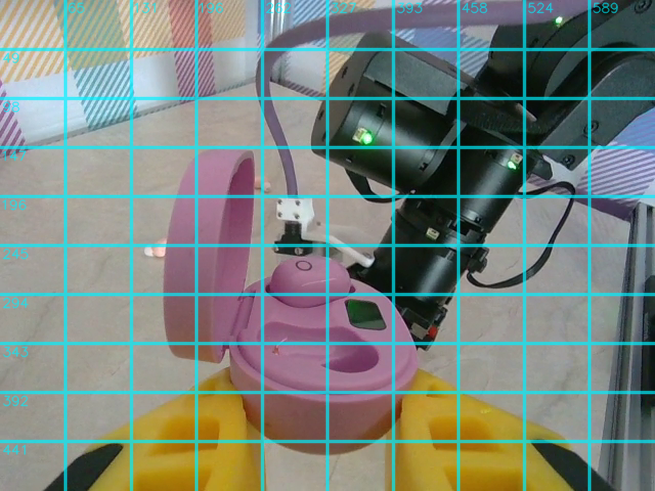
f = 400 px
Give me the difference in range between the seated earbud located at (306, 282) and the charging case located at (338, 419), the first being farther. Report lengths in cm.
about 2.8 centimeters

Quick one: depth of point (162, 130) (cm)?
about 61.8 centimeters

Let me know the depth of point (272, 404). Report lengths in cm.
about 6.9 centimeters

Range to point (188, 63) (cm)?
about 70.7 centimeters

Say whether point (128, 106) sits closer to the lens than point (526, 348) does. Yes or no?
no

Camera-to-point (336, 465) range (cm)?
about 27.6 centimeters

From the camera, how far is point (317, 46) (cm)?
about 82.1 centimeters

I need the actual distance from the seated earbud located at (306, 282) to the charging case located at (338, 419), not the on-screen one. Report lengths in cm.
about 3.6 centimeters

